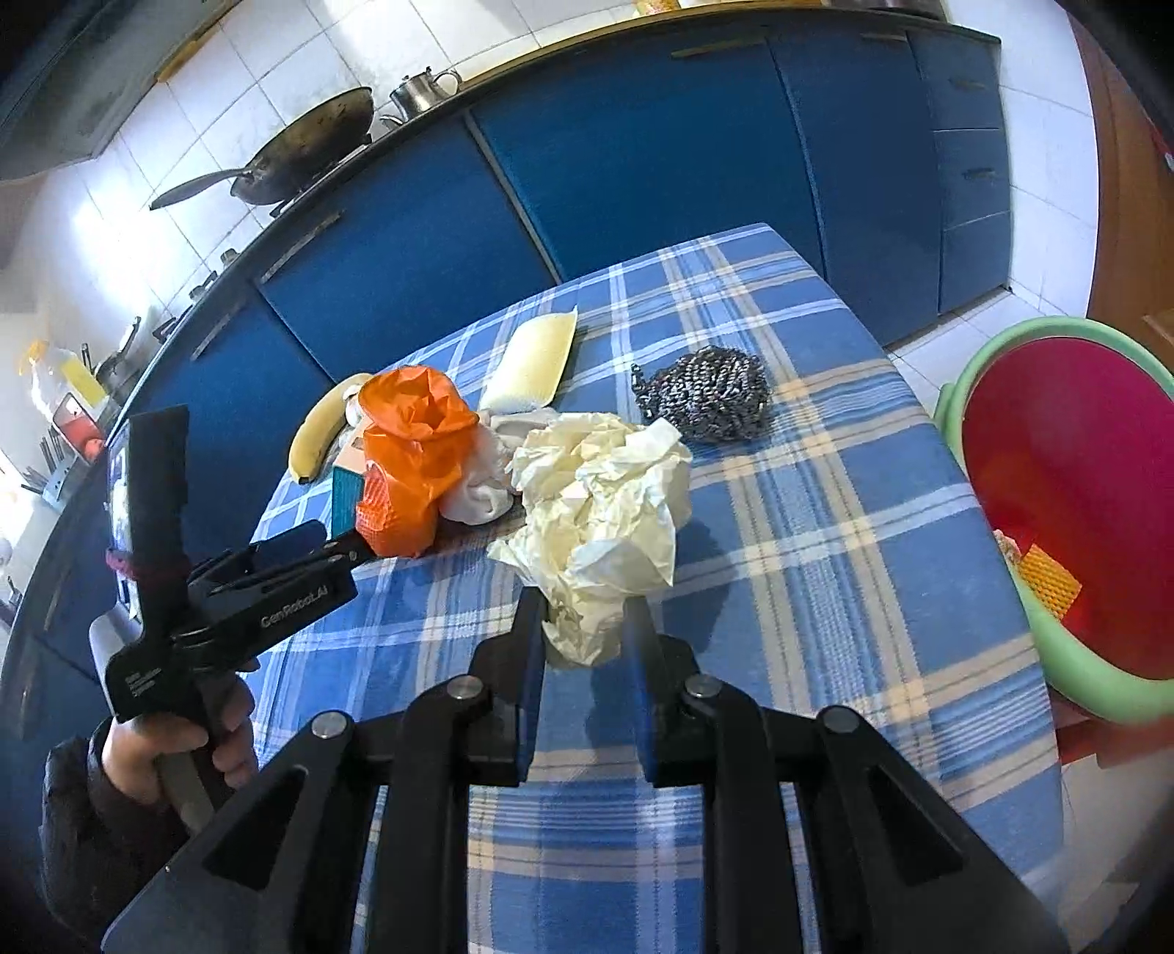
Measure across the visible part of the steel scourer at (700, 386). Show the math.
True size ≈ 4.1 cm
Edges: (697, 351), (707, 444)
Apparent size = √((707 - 697)² + (444 - 351)²) = 94 px
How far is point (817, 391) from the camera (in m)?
0.195
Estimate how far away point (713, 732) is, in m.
0.066
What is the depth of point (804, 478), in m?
0.171
